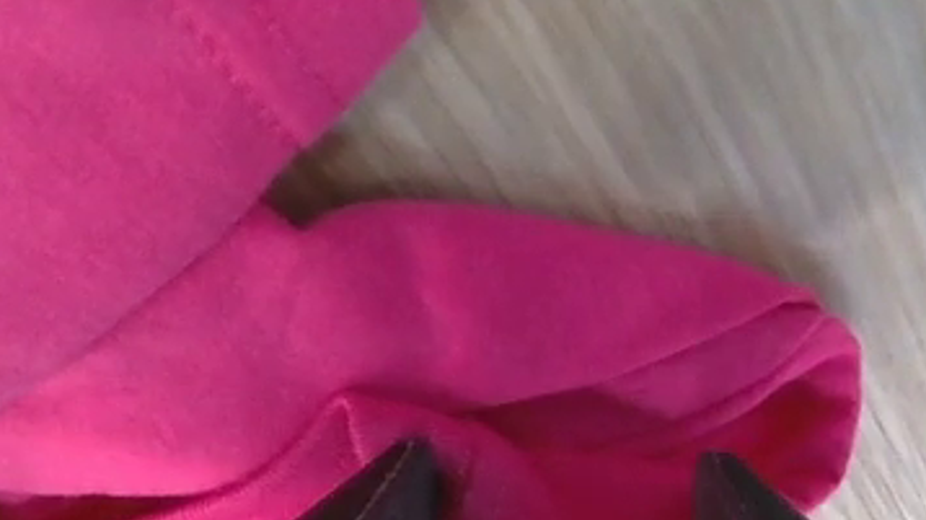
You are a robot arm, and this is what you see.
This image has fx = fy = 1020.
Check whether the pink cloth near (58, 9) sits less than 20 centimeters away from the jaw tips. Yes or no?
Yes.
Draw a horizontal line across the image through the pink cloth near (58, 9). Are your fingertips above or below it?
Below.
